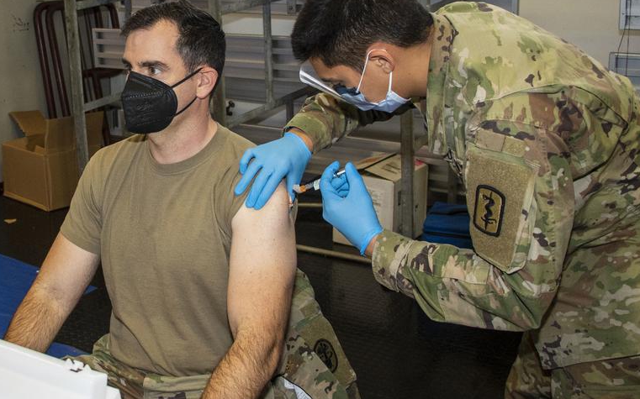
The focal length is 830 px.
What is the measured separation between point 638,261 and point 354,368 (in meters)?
1.56

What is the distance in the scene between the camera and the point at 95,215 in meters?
2.05

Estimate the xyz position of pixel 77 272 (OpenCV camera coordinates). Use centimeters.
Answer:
(-60, 18, 205)

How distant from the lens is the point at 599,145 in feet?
5.25

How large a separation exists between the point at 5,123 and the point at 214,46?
140 inches

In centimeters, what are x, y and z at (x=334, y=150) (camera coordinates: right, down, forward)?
(9, -30, 507)

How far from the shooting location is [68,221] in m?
2.05

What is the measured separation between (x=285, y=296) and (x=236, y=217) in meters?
0.21

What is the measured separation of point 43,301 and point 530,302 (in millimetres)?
1144

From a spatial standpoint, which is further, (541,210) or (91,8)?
(91,8)

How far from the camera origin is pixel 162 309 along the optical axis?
6.34ft

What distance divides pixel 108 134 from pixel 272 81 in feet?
5.87

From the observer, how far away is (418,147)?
4.12 meters

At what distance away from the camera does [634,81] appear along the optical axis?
3.91 meters

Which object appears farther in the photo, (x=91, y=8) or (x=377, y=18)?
(x=91, y=8)

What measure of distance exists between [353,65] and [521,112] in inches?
14.4

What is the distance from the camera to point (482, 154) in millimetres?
1548

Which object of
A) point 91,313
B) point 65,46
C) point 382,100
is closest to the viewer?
point 382,100

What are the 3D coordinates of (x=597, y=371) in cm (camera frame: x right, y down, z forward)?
(60, 37, 180)

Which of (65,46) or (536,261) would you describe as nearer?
(536,261)

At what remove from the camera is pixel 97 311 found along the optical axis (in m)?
3.61

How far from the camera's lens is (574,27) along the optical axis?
4.19 metres

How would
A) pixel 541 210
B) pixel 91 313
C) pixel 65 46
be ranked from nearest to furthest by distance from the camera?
pixel 541 210 < pixel 91 313 < pixel 65 46
